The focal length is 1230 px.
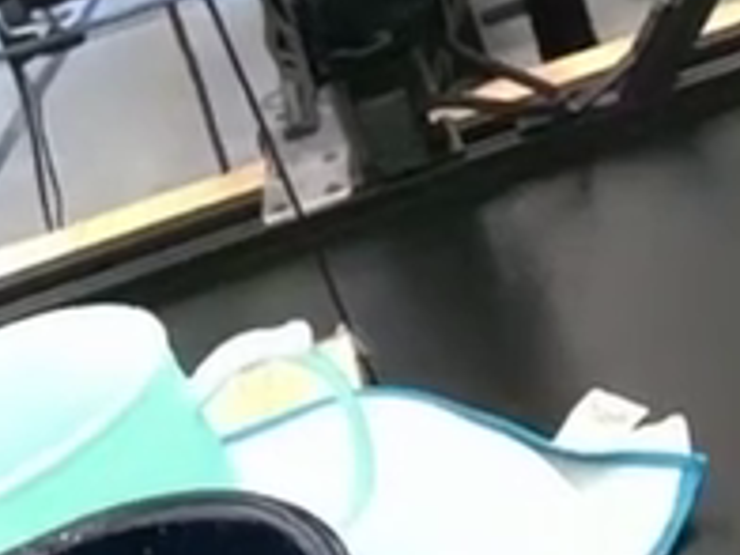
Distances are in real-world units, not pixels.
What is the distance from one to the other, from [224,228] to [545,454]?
1.110 ft

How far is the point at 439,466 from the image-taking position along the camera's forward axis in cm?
39.4

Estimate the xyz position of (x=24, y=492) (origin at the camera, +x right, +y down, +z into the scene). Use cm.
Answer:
(-6.8, 4.5, 27.3)

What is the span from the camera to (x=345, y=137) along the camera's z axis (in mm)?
723

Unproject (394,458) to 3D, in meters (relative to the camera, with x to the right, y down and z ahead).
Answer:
(0.009, 0.058, 0.400)

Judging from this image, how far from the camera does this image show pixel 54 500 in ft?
0.907

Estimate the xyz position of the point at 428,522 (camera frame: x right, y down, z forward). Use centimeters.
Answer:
(1.8, 7.3, 36.9)

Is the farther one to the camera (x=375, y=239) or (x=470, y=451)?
(x=375, y=239)

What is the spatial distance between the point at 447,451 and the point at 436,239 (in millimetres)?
254

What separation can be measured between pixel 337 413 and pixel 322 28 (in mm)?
290

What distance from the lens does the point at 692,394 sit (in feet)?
1.443

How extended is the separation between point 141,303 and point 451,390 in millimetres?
249

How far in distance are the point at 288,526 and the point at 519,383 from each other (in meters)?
0.280

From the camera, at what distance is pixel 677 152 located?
2.068 ft

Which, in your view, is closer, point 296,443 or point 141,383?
point 141,383

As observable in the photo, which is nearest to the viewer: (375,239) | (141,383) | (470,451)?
(141,383)

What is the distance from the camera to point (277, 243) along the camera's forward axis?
69.8 centimetres

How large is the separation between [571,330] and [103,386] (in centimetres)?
25.5

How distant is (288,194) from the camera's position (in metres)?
0.722

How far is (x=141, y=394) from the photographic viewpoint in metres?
0.297

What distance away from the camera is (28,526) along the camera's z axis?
0.899 ft

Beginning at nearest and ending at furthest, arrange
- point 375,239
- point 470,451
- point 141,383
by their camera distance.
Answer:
point 141,383, point 470,451, point 375,239
